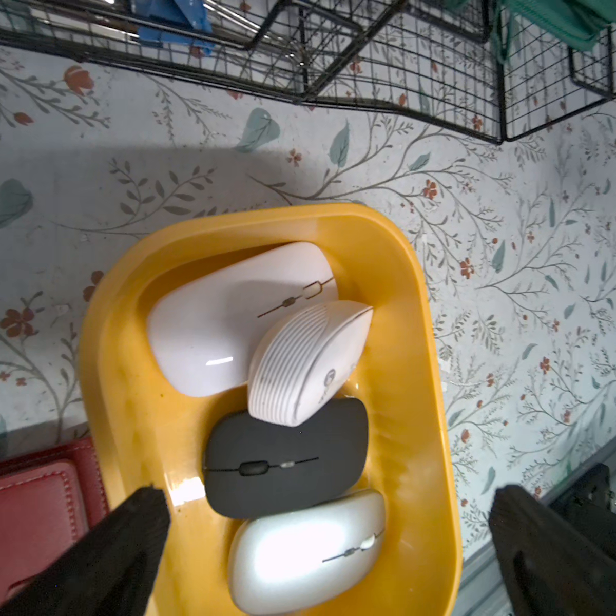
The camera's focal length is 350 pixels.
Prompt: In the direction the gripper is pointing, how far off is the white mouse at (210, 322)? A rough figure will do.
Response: 9 centimeters

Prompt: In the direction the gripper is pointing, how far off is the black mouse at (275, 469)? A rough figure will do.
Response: 7 centimeters

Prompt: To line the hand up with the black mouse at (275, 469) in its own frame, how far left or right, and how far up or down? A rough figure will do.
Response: left: 3 centimeters, down: 7 centimeters

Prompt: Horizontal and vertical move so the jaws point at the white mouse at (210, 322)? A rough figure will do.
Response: left: 6 centimeters, up: 0 centimeters

